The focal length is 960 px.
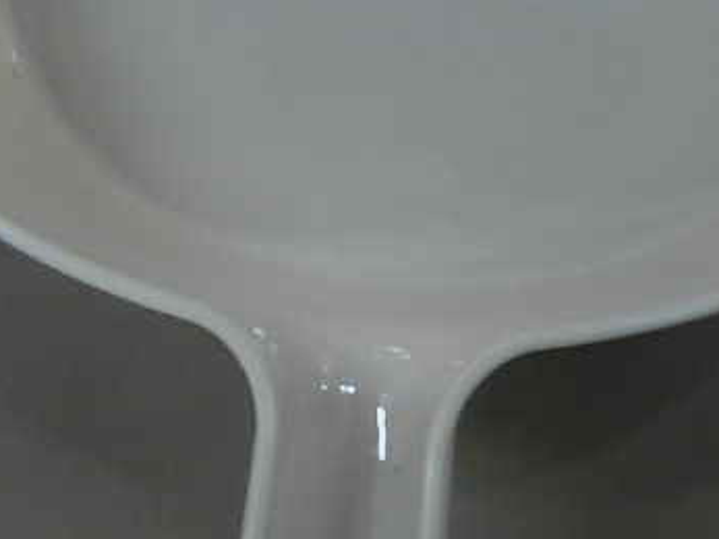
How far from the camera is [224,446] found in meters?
0.211

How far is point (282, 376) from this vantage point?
177mm

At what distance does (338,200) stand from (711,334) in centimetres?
8.5

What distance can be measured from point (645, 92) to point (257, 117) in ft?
0.276

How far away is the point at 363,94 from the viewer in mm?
212

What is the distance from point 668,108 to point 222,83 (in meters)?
0.097

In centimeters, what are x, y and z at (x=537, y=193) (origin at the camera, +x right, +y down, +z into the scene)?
(3.8, -1.6, 20.8)

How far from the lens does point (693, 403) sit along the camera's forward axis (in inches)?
8.03

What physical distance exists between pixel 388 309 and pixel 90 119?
0.261ft

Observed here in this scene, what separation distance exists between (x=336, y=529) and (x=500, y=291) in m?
0.060

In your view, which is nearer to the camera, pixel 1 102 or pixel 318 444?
pixel 318 444

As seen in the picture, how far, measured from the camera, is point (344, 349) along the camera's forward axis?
18.5 centimetres

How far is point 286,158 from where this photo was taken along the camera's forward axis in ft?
0.698

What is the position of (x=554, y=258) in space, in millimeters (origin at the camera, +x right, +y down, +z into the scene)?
(42, -2, 205)

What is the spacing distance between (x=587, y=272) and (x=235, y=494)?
90 millimetres

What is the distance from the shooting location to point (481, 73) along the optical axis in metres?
0.210

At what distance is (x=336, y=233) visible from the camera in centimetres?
21.1

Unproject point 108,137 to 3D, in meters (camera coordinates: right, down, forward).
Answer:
(-0.055, -0.029, 0.215)

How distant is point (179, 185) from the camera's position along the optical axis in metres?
0.213

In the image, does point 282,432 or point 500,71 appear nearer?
point 282,432
